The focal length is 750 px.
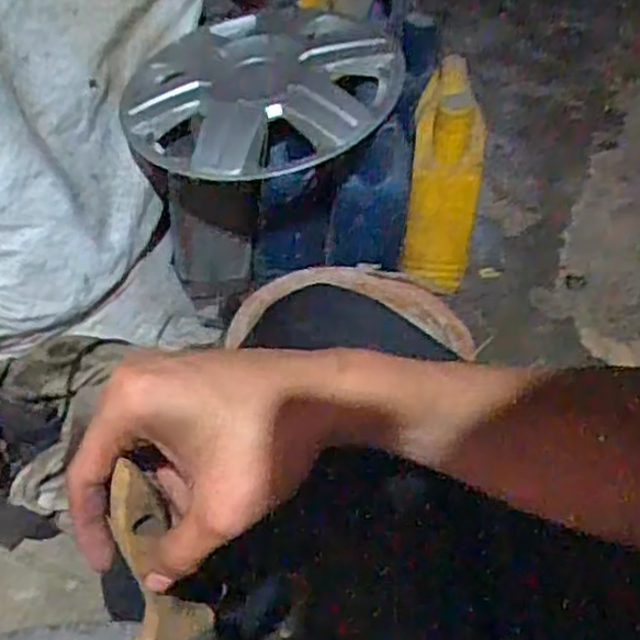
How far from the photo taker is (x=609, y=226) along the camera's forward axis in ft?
3.993

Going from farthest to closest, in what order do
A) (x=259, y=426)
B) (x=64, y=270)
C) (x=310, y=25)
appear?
(x=310, y=25), (x=64, y=270), (x=259, y=426)

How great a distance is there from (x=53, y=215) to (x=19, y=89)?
0.155m

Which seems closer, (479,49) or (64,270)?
(64,270)

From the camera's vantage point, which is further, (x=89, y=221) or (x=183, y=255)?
(x=183, y=255)

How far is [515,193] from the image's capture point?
4.315ft

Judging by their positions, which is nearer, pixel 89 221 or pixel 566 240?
pixel 89 221

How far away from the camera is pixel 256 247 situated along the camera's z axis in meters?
1.063

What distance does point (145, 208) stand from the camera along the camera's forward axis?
3.217 feet

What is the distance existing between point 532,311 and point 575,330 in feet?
0.210

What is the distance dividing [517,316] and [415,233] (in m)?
0.178

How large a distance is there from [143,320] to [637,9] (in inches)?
33.28

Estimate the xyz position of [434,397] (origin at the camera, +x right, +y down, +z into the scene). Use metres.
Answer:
(0.048, 0.033, 0.322)

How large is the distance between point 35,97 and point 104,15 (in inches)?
7.21

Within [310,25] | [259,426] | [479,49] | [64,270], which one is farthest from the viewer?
[479,49]

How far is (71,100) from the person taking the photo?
912 millimetres

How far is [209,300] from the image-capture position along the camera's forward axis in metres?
1.079

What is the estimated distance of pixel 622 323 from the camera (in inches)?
42.03

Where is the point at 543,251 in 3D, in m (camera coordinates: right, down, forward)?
(0.332, -0.101, 1.159)

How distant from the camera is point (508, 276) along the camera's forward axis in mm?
1132

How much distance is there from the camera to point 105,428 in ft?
0.945

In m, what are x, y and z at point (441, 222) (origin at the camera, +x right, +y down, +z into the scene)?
(0.163, -0.131, 1.038)

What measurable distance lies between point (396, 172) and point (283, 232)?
177 millimetres
